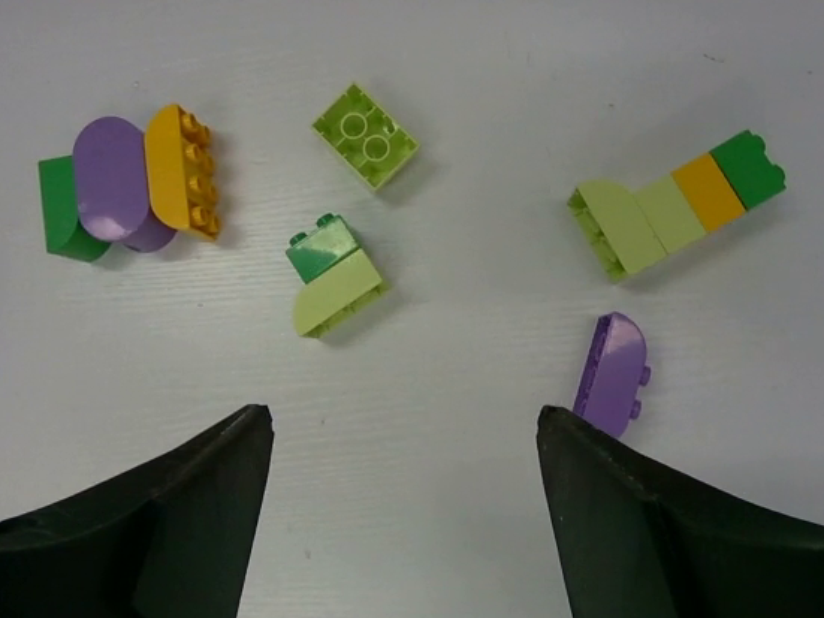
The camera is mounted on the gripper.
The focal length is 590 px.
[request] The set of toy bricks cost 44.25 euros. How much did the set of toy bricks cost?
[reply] 44.25 euros
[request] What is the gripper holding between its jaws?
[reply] Nothing, the jaws are open.
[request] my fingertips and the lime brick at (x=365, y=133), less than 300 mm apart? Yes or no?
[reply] Yes.
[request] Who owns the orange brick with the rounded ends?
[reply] Can't tell from the photo.
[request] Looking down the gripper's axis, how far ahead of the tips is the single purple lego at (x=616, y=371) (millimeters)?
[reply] 74 mm.
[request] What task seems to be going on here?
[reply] The robot seems to be picking up or sorting colourful toy building bricks on a white surface.
